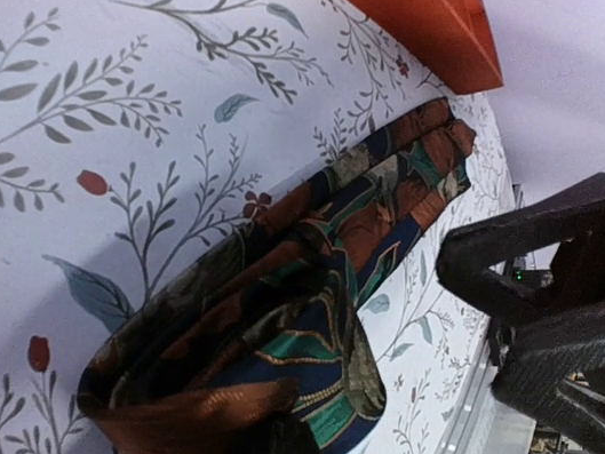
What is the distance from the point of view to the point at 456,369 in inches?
11.40

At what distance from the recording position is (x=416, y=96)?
0.270m

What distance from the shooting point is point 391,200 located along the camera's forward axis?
0.200m

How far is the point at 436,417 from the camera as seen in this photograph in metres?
0.256

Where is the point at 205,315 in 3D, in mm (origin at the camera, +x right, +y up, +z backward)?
(-30, -27, -116)

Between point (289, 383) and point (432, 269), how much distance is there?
0.644 ft

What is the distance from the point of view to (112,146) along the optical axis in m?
0.103

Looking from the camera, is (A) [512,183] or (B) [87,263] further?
(A) [512,183]

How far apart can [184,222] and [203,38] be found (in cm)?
7.0

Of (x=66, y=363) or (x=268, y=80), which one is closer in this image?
(x=66, y=363)

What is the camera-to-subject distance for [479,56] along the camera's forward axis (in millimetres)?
272

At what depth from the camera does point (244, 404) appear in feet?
0.257

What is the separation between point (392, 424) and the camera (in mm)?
208

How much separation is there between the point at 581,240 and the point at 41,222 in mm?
167

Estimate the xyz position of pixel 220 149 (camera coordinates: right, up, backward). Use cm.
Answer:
(-2.9, 2.7, -13.3)

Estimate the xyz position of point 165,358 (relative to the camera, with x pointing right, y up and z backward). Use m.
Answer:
(-0.039, -0.037, -0.102)

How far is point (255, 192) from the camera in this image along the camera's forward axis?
0.144m

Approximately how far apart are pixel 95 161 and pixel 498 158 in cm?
47.5

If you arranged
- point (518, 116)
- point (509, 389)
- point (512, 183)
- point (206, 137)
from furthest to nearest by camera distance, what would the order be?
point (512, 183) > point (518, 116) > point (206, 137) > point (509, 389)

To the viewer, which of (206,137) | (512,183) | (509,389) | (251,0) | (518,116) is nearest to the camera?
(509,389)

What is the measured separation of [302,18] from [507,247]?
14.4cm

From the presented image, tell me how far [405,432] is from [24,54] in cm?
26.7

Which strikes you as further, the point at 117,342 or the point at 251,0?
the point at 251,0
